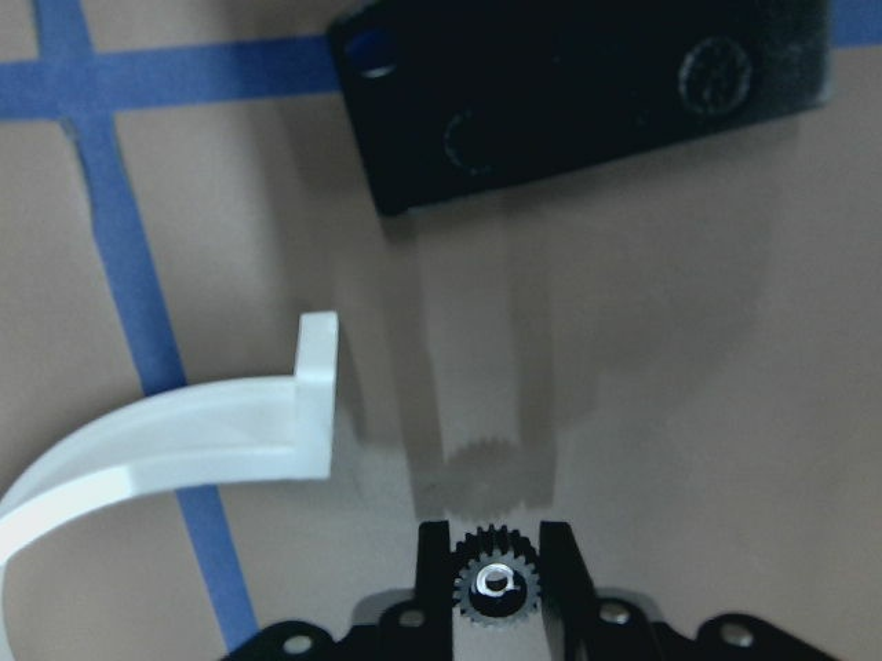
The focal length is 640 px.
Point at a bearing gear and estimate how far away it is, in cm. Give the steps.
Position in the image: (498, 574)
Edges: (496, 529), (496, 627)
Size in the image = 627 - 529 = 98 px
True size ~ 2.3 cm
Depth = focal length * true size / size in the image = 640 * 2.3 / 98 = 15.0 cm
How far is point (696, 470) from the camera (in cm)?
16.8
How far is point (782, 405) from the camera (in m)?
0.162
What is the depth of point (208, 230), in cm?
12.8
